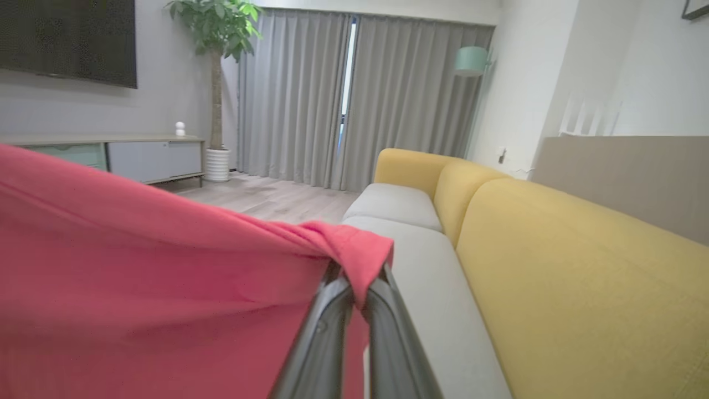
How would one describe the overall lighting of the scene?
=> Bright and fairly even
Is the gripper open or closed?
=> Closed on the fabric
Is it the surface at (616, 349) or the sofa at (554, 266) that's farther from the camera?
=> sofa at (554, 266)
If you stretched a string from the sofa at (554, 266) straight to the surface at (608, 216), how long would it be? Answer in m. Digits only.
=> 0.17
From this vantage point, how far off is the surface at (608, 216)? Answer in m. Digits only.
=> 0.56
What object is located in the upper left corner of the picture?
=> A dark, flat-screen television
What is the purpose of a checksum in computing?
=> A checksum is used to detect errors in stored or transmitted data.
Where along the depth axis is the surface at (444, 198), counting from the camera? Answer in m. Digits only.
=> 1.89
